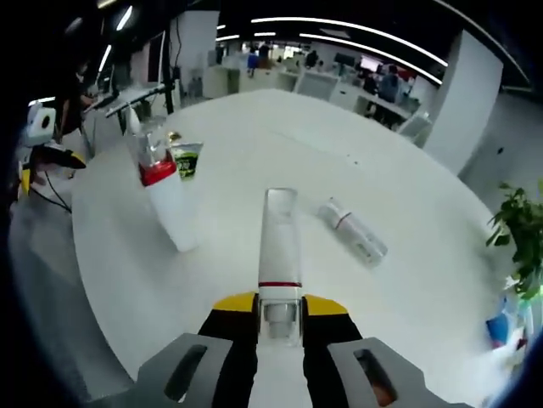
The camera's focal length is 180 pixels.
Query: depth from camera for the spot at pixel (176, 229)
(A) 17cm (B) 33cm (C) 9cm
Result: (A)
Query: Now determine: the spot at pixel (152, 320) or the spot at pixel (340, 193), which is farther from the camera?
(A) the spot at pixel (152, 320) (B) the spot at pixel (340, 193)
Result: (B)
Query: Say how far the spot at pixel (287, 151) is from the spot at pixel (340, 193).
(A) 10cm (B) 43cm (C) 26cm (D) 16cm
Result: (D)
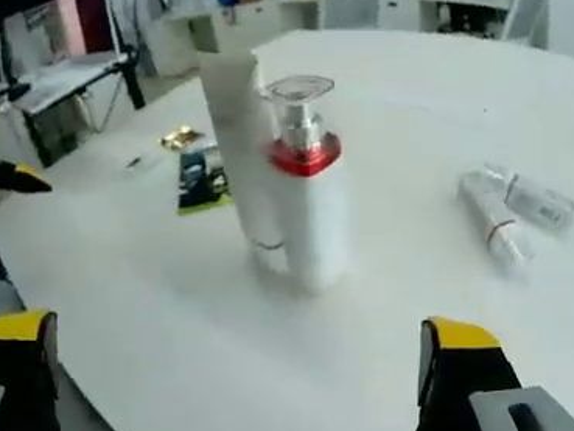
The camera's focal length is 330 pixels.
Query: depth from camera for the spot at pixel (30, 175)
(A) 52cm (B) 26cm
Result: (B)
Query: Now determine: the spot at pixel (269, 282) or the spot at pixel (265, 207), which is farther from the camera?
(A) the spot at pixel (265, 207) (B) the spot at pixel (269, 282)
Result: (B)
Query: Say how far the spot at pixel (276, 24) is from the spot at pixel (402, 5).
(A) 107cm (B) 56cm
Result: (A)
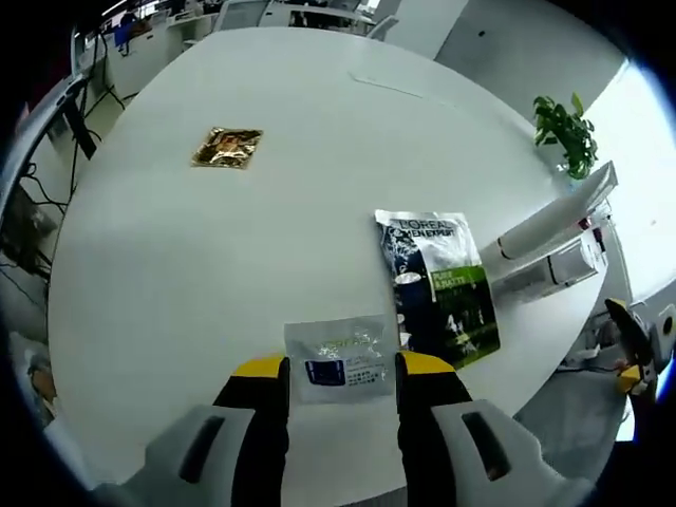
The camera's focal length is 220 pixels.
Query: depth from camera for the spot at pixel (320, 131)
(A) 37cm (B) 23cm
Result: (B)
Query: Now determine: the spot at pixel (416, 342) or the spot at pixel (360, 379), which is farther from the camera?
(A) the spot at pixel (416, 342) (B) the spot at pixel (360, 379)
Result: (A)
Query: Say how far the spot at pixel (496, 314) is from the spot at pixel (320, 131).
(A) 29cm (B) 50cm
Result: (A)
